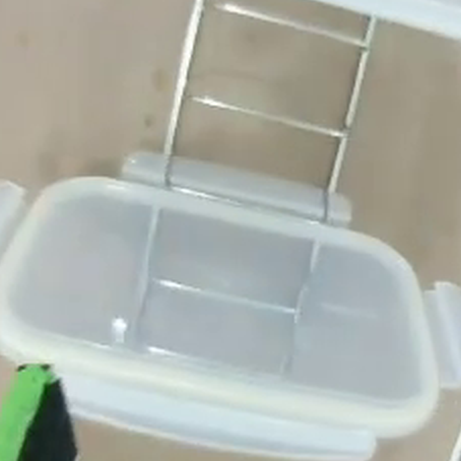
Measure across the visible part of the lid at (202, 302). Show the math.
Real size: about 18.5 cm
Opposite edges: (3, 259), (433, 353)
Size in the image = sqrt((433 - 3)^2 + (353 - 259)^2) = 440 px
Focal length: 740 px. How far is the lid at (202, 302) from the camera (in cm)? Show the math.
Depth = focal length * real size / size in the image = 740 * 18.5 / 440 = 31.1 cm
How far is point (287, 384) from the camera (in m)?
0.265
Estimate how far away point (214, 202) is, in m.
0.385
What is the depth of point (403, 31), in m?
0.384
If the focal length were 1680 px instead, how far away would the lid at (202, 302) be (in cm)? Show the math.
Depth = focal length * real size / size in the image = 1680 * 18.5 / 440 = 70.6 cm
